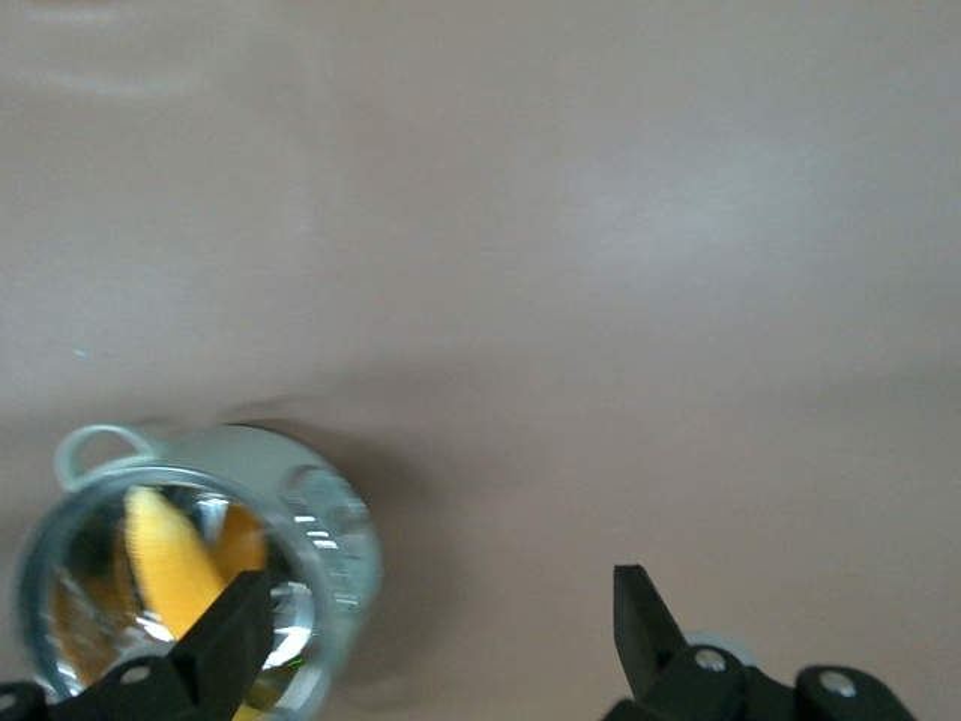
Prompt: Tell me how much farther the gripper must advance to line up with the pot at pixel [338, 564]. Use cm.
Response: Around 25.6cm to go.

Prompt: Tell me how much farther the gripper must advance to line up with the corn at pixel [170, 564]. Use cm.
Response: Around 24.3cm to go.

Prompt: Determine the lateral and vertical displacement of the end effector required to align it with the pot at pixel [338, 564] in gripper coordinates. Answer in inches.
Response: Move the gripper 3.7in left and 4.7in down.

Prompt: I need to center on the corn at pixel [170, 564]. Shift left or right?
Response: Left, that's it.

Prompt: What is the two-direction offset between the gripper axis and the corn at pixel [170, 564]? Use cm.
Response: It's 21.4cm left and 11.4cm down.

